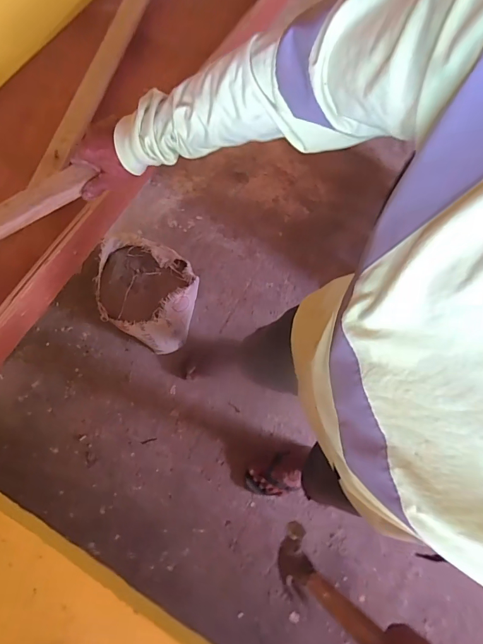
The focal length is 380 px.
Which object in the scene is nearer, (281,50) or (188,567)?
(281,50)

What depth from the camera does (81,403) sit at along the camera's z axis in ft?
3.899

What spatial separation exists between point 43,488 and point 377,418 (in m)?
1.129

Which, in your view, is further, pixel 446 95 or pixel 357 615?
pixel 357 615

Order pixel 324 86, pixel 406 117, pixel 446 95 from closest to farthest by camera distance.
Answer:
pixel 446 95 → pixel 406 117 → pixel 324 86

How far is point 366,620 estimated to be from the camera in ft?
1.632

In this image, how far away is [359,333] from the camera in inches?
13.12

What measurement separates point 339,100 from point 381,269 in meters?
0.138

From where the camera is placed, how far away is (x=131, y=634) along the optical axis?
17.96 inches

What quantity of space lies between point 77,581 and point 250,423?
2.786 feet

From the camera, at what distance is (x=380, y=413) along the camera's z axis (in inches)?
12.92

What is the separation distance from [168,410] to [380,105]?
3.630 ft

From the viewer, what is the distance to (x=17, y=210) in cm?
49.2

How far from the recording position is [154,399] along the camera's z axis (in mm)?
1242

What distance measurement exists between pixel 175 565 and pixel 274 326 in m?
0.797

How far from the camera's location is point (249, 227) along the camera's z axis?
4.804ft

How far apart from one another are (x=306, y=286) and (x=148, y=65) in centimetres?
88.5

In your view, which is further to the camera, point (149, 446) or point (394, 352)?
point (149, 446)

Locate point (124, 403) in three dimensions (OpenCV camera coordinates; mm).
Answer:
(-394, 267, 1212)

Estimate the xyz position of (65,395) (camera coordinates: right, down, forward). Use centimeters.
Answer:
(-58.7, 24.1, 117.8)

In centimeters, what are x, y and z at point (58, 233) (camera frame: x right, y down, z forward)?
(-28.8, -13.8, 55.1)

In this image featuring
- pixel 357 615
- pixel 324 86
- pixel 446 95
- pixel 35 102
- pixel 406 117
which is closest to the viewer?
pixel 446 95

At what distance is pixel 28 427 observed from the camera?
1128 millimetres
